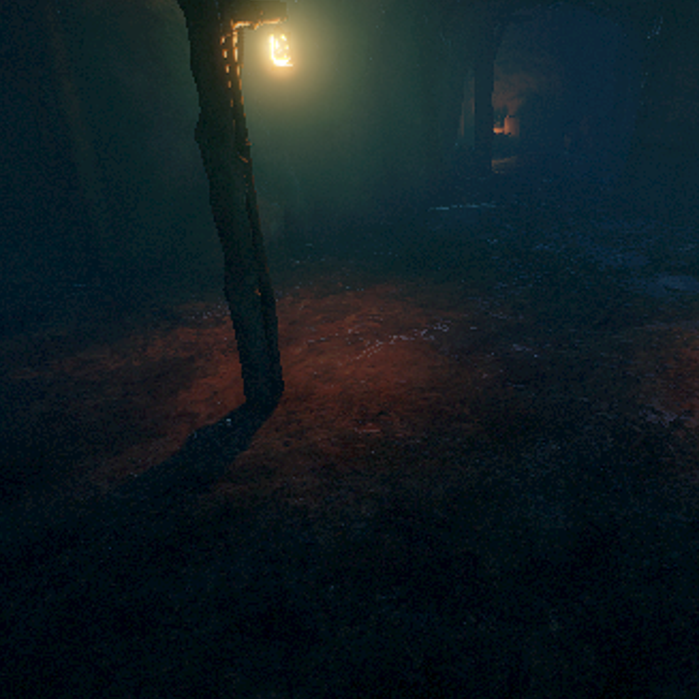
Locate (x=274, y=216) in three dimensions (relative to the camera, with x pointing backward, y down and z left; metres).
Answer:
(-13.36, -2.41, 1.26)

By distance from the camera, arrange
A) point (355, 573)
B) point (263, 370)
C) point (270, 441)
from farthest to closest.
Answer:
point (263, 370)
point (270, 441)
point (355, 573)

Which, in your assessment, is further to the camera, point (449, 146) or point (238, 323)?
point (449, 146)

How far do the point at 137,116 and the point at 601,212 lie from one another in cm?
1013

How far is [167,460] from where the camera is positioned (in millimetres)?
7624

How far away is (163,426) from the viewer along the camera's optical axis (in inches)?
327

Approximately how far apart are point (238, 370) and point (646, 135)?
36.5 feet

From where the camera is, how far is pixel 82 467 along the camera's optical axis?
7682mm

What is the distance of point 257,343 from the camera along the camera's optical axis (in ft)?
26.7

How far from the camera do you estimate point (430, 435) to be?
759cm

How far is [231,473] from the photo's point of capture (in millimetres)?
7283

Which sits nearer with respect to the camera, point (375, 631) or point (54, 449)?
point (375, 631)

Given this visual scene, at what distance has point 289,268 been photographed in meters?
13.0

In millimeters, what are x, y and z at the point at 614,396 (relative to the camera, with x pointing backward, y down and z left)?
(-7895, 569, -3238)

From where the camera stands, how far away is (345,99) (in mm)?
15149

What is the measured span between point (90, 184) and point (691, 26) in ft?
39.1

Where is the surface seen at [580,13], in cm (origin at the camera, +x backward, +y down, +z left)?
(-2270, -1126, -782)

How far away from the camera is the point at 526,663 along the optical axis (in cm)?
467

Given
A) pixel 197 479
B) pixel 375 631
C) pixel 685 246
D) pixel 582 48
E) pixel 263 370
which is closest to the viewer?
pixel 375 631

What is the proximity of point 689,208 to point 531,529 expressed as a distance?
11.8 meters

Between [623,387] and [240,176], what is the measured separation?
16.4ft

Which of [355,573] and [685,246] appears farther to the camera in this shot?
[685,246]

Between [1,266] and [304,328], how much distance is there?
619 cm
